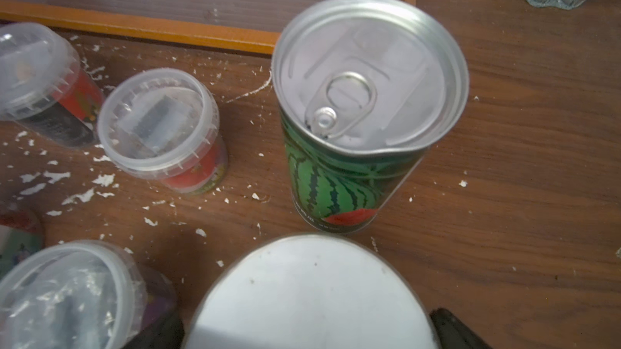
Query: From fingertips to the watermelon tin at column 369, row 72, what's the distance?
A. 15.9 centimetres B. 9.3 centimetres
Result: B
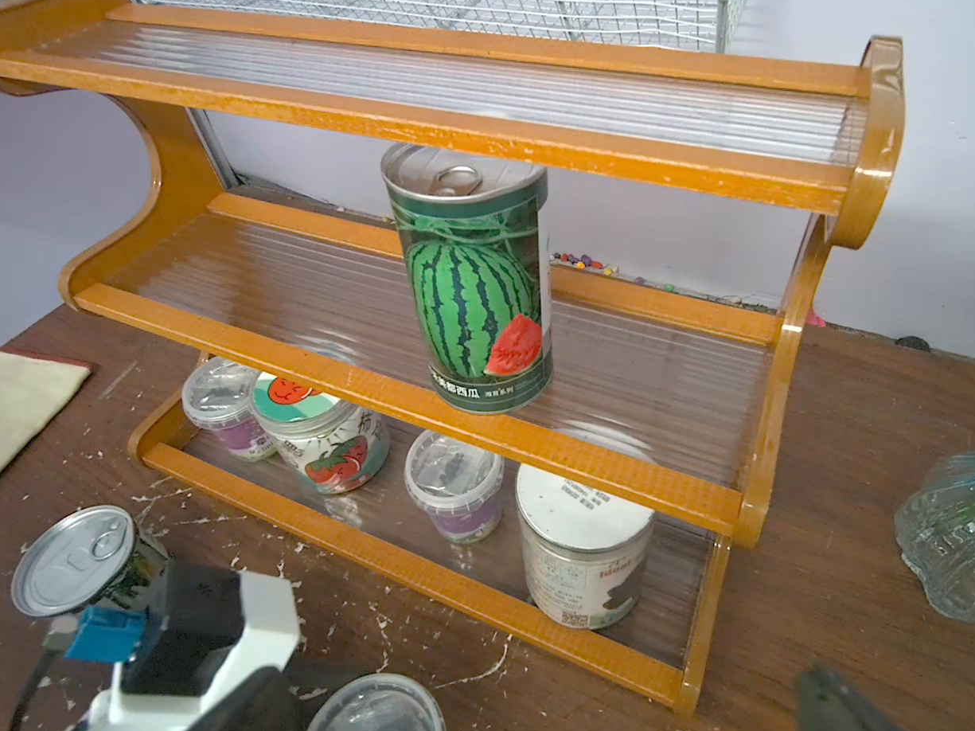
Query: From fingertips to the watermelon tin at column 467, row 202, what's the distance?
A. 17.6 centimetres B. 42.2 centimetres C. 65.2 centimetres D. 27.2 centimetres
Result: A
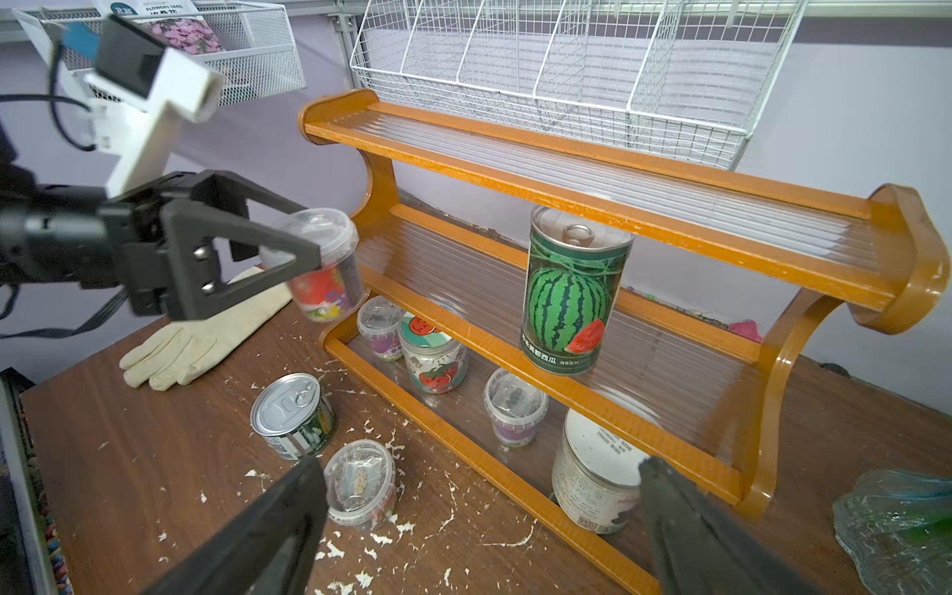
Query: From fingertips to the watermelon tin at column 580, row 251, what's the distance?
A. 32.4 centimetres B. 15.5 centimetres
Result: B
